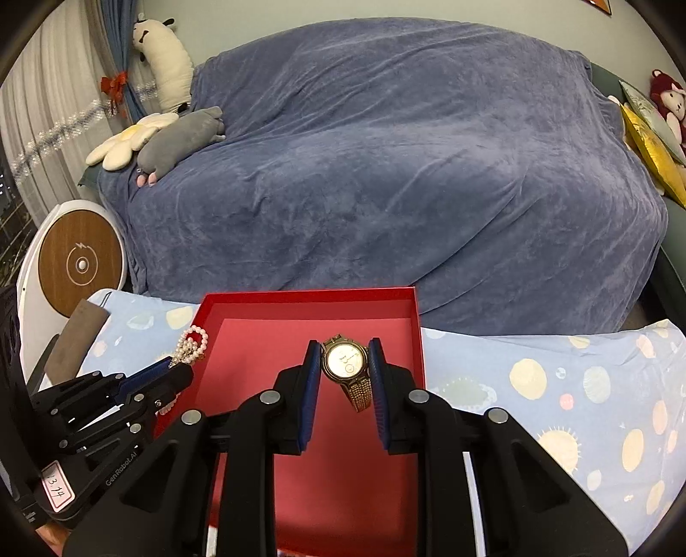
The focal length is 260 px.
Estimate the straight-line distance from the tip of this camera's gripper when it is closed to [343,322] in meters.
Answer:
0.16

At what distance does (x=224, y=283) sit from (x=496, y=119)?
112.8 centimetres

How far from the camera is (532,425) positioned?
6.86 inches

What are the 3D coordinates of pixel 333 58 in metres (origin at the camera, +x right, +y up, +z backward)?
(-0.039, 0.841, -0.750)

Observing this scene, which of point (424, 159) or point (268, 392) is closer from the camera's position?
point (268, 392)

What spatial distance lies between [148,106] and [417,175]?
167.6cm

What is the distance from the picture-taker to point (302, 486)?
17.4 centimetres

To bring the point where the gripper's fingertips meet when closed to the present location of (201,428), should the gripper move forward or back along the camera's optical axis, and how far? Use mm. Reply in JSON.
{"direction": "back", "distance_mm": 67}

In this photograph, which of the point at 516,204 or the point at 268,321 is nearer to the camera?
the point at 268,321

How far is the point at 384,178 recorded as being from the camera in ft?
1.91

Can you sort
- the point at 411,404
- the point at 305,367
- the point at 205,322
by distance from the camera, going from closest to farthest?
1. the point at 411,404
2. the point at 305,367
3. the point at 205,322

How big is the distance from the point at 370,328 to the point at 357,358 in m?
0.17

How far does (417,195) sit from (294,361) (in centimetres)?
47.5

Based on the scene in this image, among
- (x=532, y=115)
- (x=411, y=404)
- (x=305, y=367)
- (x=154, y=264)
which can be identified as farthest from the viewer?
(x=154, y=264)

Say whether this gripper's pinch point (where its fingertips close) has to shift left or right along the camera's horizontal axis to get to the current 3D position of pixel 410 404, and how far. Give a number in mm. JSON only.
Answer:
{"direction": "right", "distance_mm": 20}

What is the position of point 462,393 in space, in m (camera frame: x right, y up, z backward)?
(0.113, -0.108, -0.214)

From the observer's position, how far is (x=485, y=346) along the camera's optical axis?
242 mm

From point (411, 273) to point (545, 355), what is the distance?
1.512ft

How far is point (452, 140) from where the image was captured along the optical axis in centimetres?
61.4

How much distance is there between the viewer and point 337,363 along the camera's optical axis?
115 millimetres

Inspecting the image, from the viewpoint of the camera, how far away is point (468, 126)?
2.216 ft

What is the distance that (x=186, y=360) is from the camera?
0.15 m

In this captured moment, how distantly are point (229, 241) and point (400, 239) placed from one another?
0.53 meters

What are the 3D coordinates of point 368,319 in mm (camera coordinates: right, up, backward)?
(28, -46, -288)

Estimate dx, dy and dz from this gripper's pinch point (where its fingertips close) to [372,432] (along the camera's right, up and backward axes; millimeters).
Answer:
(24, -99, -75)

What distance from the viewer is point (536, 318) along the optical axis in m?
0.62
